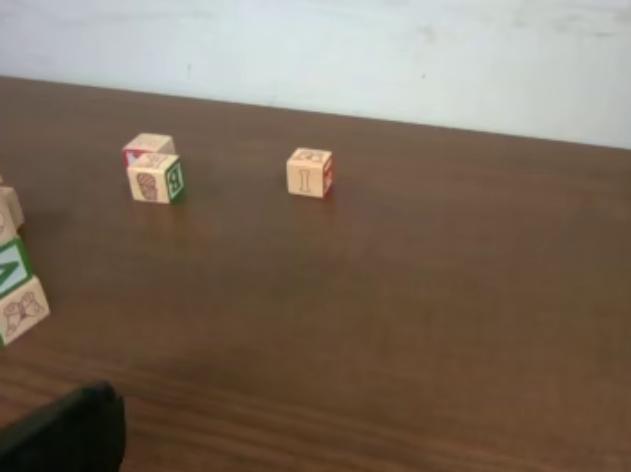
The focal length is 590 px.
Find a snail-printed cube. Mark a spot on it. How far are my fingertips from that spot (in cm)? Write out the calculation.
Where the fingertips would meet: pixel (402, 414), depth ≈ 9.5 cm
Snail-printed cube: pixel (154, 172), depth ≈ 45.2 cm
Ahead = object depth − fingertip depth = 45.2 − 9.5 = 35.7 cm
Right of the fingertips ≈ -19.3 cm
Down from the fingertips ≈ -5.7 cm
Straight-line distance = √(ahead² + right² + down²) = √(35.7² + (-19.3)² + (-5.7)²) = 41.0 cm
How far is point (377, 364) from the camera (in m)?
0.34
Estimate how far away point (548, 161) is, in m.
0.58
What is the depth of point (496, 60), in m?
0.59
